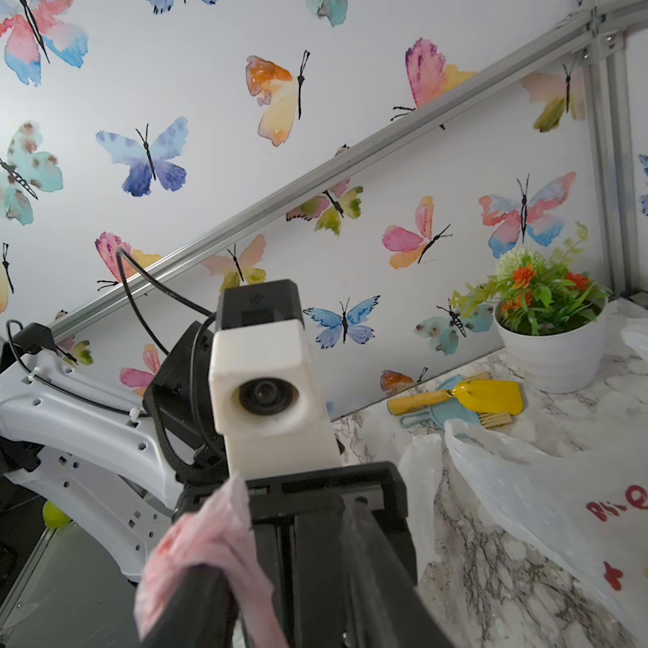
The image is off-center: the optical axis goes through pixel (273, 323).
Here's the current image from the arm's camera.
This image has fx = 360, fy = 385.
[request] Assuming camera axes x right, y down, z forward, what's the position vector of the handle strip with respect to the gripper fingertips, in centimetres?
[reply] (-1.6, -0.5, -1.8)
